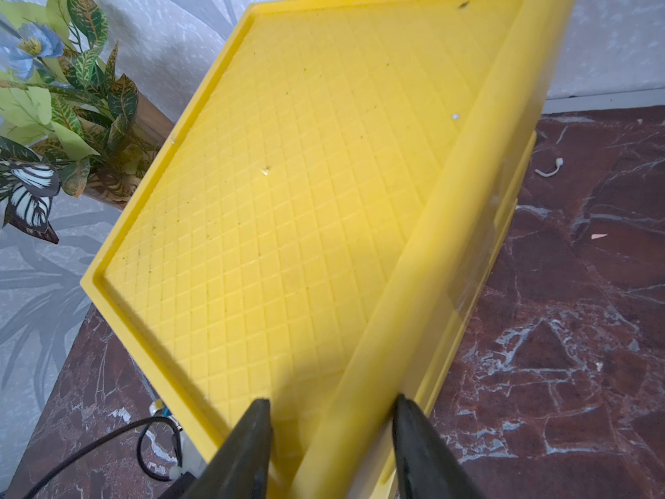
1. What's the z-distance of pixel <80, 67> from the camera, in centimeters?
Maybe 30.8 centimeters.
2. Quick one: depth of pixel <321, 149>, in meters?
I'd estimate 0.129 meters.
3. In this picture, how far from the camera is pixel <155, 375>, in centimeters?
12.4 centimeters or so.
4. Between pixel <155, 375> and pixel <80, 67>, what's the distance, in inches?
Roughly 14.2 inches.
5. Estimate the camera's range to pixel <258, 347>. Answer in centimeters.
10.9 centimeters, roughly.
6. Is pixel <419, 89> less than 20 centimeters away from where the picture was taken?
yes
